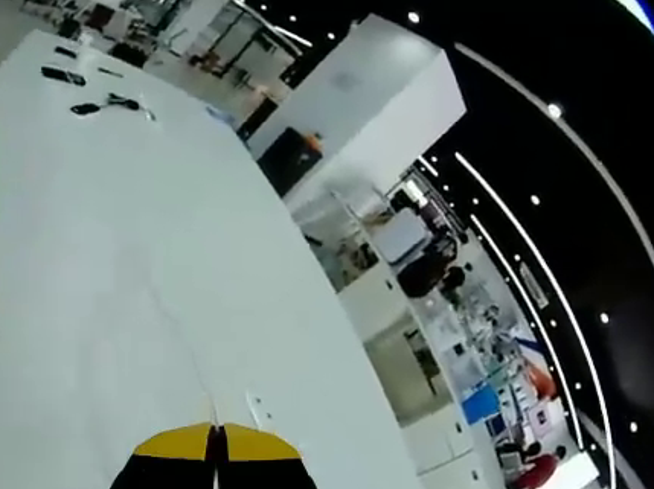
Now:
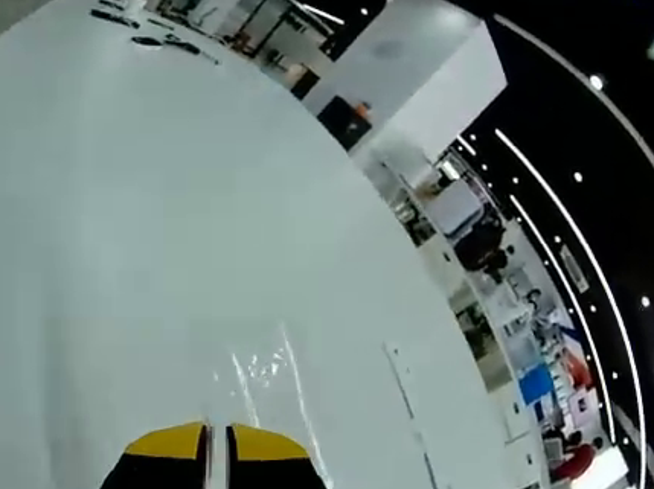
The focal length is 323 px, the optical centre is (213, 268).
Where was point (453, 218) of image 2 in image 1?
[399, 246]
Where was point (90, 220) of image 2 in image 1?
[12, 316]
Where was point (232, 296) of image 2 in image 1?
[103, 364]
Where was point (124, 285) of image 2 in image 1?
[31, 361]
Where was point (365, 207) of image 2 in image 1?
[274, 259]
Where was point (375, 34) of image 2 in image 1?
[334, 63]
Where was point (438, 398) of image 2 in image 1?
[310, 436]
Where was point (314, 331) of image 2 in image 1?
[170, 387]
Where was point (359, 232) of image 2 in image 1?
[254, 289]
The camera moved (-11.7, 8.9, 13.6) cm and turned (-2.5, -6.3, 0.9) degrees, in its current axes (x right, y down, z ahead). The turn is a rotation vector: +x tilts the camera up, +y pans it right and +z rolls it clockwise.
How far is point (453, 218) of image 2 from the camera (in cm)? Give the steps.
Match in image 1: (399, 246)
Lens distortion: too large to triangulate
Depth ~ 191.1 cm
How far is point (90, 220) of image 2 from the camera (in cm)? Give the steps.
Match in image 1: (12, 316)
Lens distortion: too large to triangulate
Depth ~ 24.7 cm
